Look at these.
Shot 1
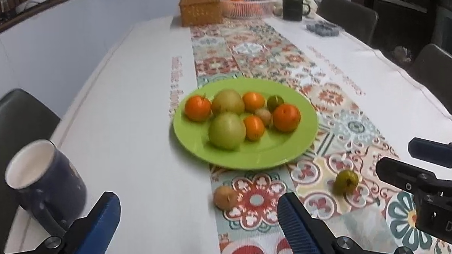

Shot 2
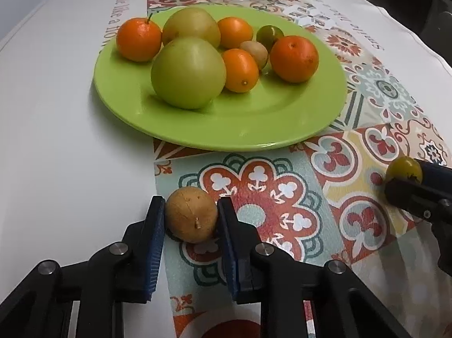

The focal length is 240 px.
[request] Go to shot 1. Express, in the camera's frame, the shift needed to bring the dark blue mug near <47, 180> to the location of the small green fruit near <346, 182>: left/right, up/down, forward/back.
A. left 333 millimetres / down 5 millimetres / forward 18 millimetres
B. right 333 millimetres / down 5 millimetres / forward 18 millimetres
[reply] B.
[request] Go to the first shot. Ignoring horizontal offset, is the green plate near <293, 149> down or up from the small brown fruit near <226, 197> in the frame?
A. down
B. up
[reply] B.
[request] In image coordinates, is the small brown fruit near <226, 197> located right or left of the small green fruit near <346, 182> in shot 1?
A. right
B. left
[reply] B.
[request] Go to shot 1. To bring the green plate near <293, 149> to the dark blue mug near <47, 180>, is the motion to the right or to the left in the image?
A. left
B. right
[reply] A.
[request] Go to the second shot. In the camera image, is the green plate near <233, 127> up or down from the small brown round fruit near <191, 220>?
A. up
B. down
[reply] A.
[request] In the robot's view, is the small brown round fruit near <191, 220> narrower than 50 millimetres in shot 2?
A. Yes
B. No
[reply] A.
